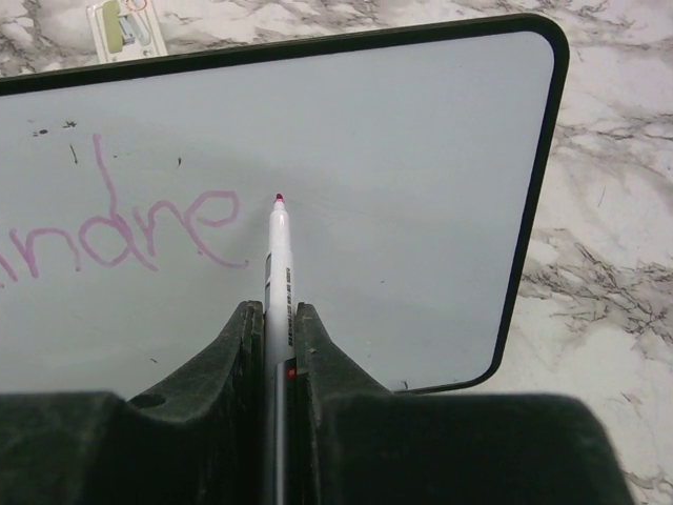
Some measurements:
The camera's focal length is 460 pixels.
| distance camera to point 381,318 | 9.8 inches |
| distance camera to point 647,115 | 16.2 inches |
| distance camera to point 466,173 | 8.2 inches |
| distance camera to point 241,387 | 3.7 inches |
| distance camera to point 269,128 | 7.2 inches |
